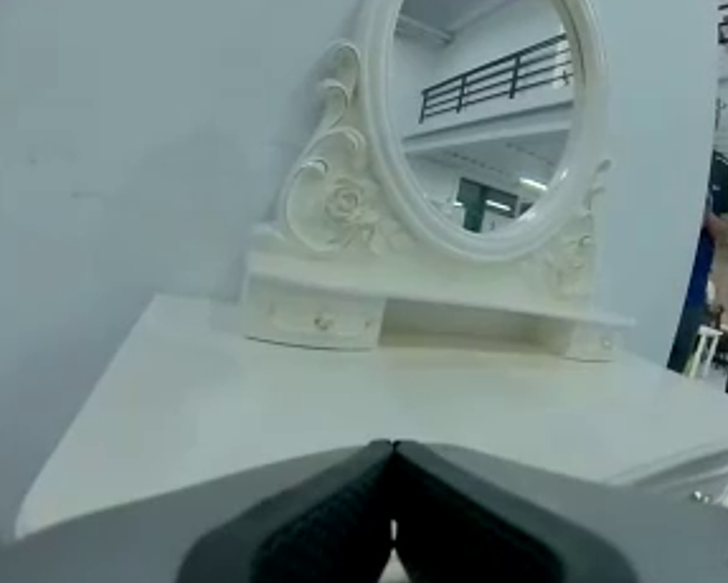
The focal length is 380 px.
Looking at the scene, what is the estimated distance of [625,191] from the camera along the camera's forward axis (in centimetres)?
73.9

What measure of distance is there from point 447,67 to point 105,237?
59.9 cm

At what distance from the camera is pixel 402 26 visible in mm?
522

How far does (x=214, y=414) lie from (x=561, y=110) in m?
0.80

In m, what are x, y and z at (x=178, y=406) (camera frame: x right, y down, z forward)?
(-0.142, 0.091, 0.279)

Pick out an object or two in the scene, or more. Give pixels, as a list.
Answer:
- ornate oval mirror (473, 122)

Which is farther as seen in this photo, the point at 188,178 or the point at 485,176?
the point at 485,176

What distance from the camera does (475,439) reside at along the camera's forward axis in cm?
32.2

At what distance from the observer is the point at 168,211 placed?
49.3 centimetres

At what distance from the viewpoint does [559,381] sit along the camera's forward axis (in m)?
0.49

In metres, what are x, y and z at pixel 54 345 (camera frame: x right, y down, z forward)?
(-0.453, 0.090, 0.481)

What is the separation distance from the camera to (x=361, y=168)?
0.52m

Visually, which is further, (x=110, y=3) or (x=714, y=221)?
(x=714, y=221)

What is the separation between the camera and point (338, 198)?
1.703ft

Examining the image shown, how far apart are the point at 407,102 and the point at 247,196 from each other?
29.2 centimetres

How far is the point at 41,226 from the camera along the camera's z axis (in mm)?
446

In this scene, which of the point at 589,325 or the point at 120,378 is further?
the point at 589,325

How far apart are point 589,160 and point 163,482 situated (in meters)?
0.83
